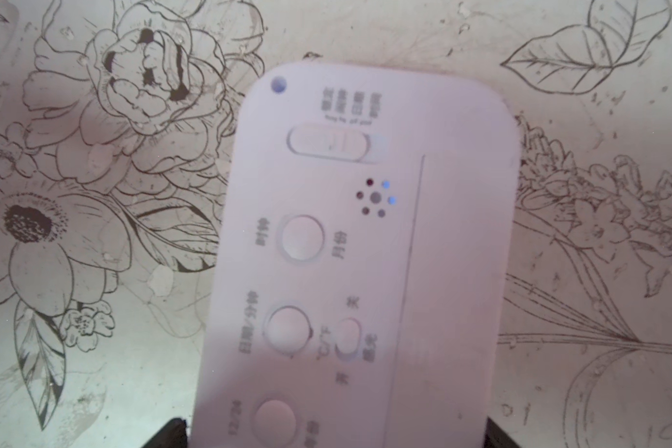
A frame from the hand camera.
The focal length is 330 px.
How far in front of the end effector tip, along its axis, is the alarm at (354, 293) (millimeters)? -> About 8 millimeters, forward only.
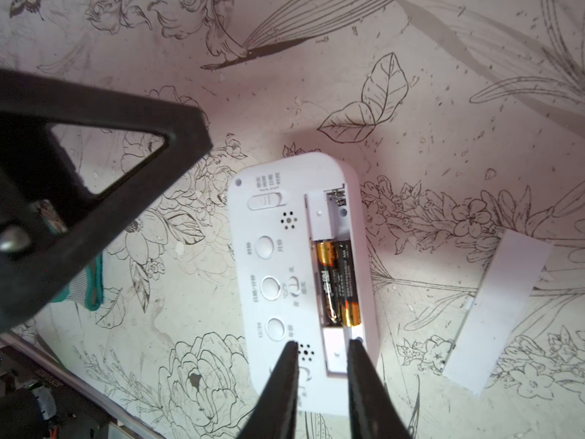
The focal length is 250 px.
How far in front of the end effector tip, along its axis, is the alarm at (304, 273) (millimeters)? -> About 47 millimeters, forward only.
